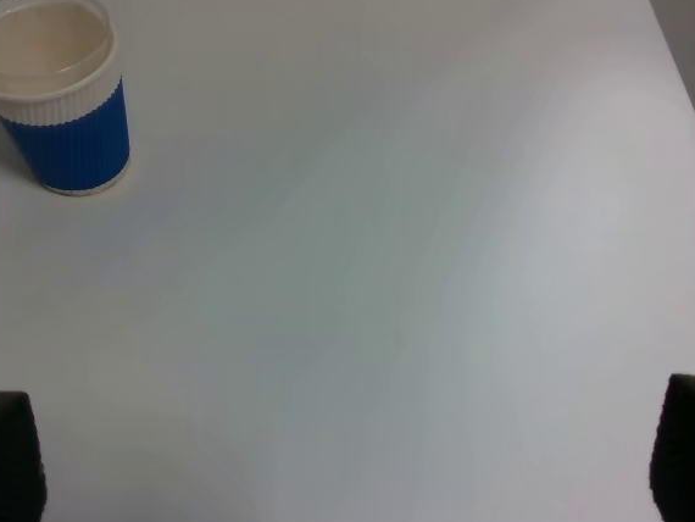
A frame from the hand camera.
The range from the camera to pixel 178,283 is 39.9 centimeters.
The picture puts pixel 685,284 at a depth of 41.9 centimeters.
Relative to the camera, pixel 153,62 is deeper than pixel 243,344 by 12.6 centimeters.
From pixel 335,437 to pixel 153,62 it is 29.7 centimeters.
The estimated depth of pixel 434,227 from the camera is 43.4 centimeters.
